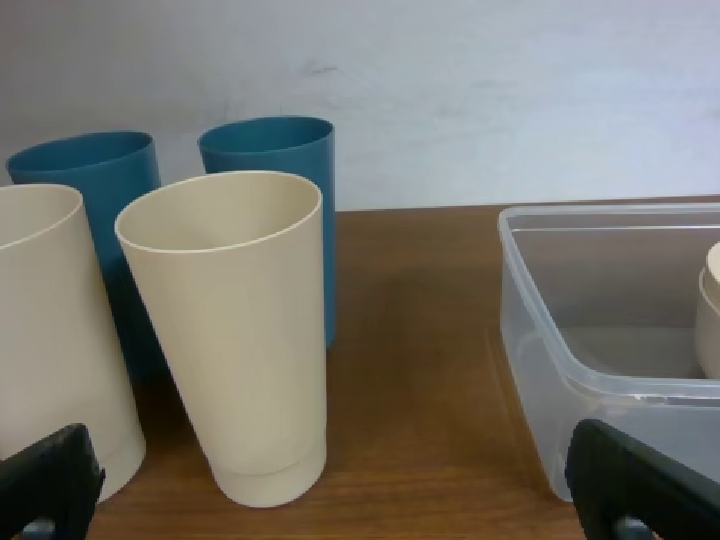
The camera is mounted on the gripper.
Pushed sideways the short way to the frame's border, which border does the blue cup @ [102, 164] hit, right or left?
(A) right
(B) left
Answer:
(B)
Is less or more of the container @ [604, 263] found on the photo's left half than on its right half?
(A) more
(B) less
Answer:
(B)
Where should a robot be, right or left of the container @ [604, 263], to push it away from the side edge of the picture it's nearest?
(A) left
(B) right
Answer:
(B)
